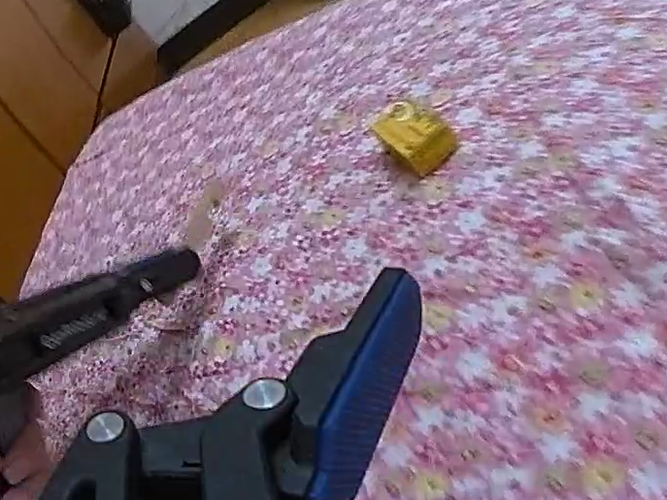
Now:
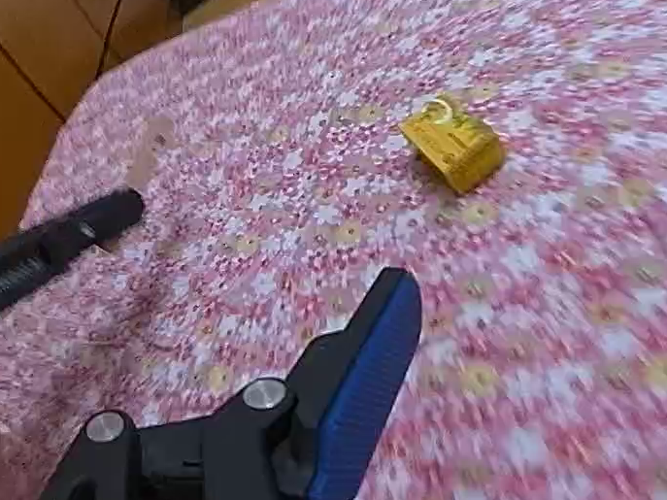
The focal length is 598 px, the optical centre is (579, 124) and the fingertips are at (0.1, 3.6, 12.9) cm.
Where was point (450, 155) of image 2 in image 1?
[411, 143]
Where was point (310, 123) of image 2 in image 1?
[297, 136]
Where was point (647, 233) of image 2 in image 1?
[570, 189]
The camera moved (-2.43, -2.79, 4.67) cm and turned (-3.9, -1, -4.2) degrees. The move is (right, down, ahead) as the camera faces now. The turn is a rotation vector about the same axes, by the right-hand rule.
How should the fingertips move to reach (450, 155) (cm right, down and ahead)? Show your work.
In image 1: (411, 143)
Lens distortion: small
Corrected for the turn = (411, 143) rotated by (3.9, 1, 4.2) degrees = (423, 90)
Shift in y = 90 - 155 = -65 px
Pixels from centre = 90 - 124 = -34 px
Depth = (focal length * move down - pixels from centre * move ahead) / shift = (598 * (-2.79) - (-34) * 4.67) / (-65) = (-1668.42 - (-158.78)) / (-65) = -1509.64 / (-65) = 23.2 cm
Right of the camera = (x - centre x) * depth / focal length = (450 - 579) * 23.2 / 598 = -5.0 cm
Down from the camera = (y - centre y) * depth / focal length = (155 - 124) * 23.2 / 598 = 1.2 cm
From the fingertips = (right, down, depth) - fingertips = (-5.0, 1.2, 23.2) - (0.1, 3.6, 12.9) = (-5.1, -2.4, 10.3) cm
Is that point where the fingertips would close? no
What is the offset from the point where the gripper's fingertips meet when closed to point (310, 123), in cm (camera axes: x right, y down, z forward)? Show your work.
In image 1: (297, 136)
Lens distortion: large, but it has little effect on this depth
Corrected for the turn = (297, 136) rotated by (3.9, 1, 4.2) degrees = (310, 75)
Shift in y = 75 - 123 = -48 px
Pixels from centre = 75 - 124 = -49 px
Depth = (focal length * move down - pixels from centre * move ahead) / shift = (598 * (-2.79) - (-49) * 4.67) / (-48) = (-1668.42 - (-228.83)) / (-48) = -1439.59 / (-48) = 30.0 cm
Right of the camera ≈ -14.5 cm
Down from the camera ≈ 0.0 cm
From the fingertips = (right, down, depth) - fingertips = (-14.5, 0.0, 30.0) - (0.1, 3.6, 12.9) = (-14.6, -3.6, 17.1) cm
Is that point where the fingertips would close? no
